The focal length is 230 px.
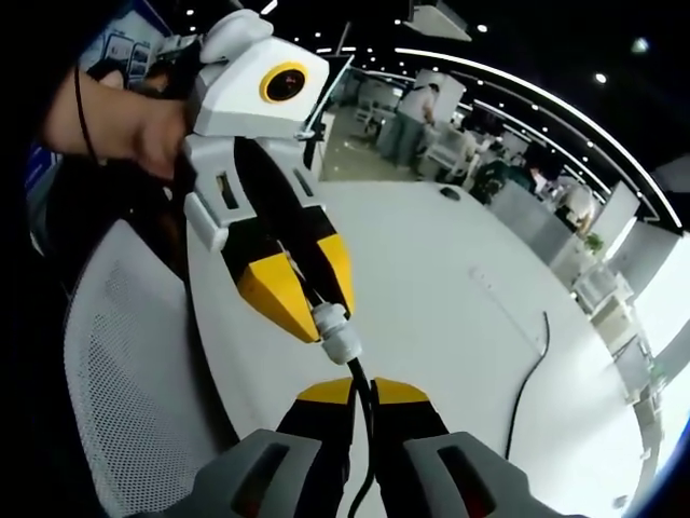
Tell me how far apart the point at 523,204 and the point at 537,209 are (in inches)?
3.13

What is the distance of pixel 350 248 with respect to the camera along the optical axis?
46.0 centimetres

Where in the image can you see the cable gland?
(335, 329)

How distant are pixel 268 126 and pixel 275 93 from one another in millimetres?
27

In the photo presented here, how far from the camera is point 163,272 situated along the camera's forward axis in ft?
0.80

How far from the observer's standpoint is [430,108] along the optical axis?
2.55 m

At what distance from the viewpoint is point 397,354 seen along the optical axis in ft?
1.04

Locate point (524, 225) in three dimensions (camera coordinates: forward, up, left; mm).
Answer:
(866, 208, -815)

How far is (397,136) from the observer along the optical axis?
2997 mm

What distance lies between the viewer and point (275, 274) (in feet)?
0.33

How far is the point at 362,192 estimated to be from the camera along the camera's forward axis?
0.66 meters

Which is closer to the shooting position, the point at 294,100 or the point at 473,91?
the point at 294,100

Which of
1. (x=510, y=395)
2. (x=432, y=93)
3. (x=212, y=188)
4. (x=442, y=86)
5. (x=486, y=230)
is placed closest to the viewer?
(x=212, y=188)

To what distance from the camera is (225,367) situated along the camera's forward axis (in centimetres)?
23.3

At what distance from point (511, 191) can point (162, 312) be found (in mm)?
1313

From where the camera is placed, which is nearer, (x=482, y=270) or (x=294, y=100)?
(x=294, y=100)

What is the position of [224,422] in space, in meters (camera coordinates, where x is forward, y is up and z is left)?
(0.191, -0.183, 0.155)

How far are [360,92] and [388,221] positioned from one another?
4998 mm
